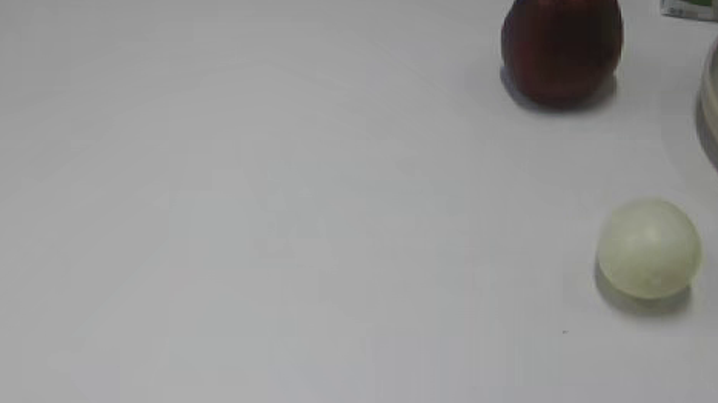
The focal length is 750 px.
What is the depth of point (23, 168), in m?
0.526
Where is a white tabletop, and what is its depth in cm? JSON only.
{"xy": [283, 251], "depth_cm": 45.4}
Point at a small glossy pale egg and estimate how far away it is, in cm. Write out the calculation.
Location: (651, 248)
Edges: (627, 294), (673, 203)
Span in the image = sqrt((673 - 627)^2 + (294 - 203)^2) = 102 px
Actual span: about 5.2 cm
Depth = focal length * actual span / span in the image = 750 * 5.2 / 102 = 38.2 cm
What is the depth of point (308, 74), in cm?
57.1
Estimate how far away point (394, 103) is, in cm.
53.8
